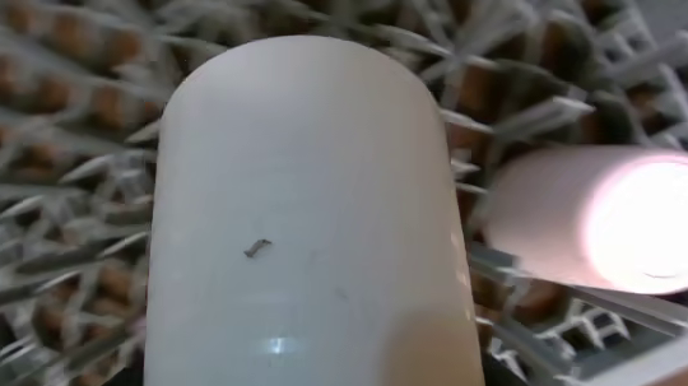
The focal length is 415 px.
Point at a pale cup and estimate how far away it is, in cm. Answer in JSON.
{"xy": [308, 256], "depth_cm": 6.7}
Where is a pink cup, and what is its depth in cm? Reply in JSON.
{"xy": [601, 217], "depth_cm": 16.1}
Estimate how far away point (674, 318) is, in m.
0.18
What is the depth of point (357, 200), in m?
0.07
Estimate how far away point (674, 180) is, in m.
0.15
